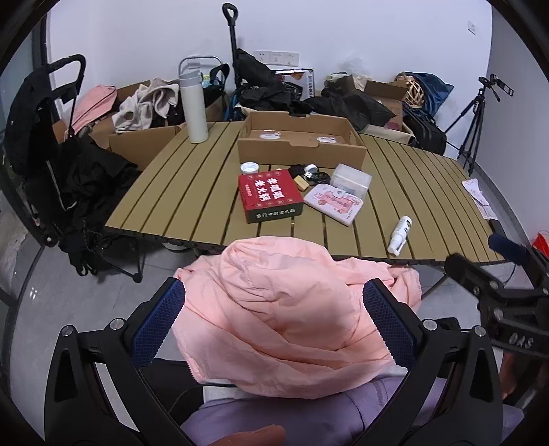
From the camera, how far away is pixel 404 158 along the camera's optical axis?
58.5 centimetres

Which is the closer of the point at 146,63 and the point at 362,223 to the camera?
the point at 362,223

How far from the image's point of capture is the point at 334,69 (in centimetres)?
92.1

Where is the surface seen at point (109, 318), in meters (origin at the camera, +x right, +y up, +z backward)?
(-0.692, -0.424, -0.626)

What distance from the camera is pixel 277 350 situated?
0.550 feet

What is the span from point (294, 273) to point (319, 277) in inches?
0.95

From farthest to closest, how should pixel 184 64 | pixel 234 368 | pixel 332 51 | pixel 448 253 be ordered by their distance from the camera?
pixel 184 64, pixel 332 51, pixel 448 253, pixel 234 368

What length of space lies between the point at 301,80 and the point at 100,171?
3.358 feet

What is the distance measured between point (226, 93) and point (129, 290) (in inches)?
43.35

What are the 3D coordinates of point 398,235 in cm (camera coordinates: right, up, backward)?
(23.0, -3.1, -33.5)

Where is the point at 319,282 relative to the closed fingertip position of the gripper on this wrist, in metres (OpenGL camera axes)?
(0.044, -0.026, -0.060)

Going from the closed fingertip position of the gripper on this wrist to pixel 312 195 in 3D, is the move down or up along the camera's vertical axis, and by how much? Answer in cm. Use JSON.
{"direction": "up", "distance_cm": 8.1}

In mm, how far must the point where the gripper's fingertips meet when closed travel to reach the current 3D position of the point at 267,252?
116

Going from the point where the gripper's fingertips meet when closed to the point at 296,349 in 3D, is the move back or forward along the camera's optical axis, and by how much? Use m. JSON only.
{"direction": "forward", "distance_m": 0.033}

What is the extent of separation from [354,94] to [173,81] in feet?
2.550

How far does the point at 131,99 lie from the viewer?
2.300 ft

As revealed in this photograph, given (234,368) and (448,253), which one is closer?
(234,368)

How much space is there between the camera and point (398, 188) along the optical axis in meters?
0.470

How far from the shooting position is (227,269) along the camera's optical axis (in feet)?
0.765

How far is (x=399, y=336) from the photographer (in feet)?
0.206

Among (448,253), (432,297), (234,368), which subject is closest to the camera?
(234,368)

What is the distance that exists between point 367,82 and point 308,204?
65.0 centimetres

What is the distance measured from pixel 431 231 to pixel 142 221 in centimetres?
61.6

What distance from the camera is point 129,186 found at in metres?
0.685

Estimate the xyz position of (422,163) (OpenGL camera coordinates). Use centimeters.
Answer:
(52.1, 19.1, -57.9)

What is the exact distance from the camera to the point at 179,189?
439mm

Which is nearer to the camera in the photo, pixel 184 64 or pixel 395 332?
pixel 395 332
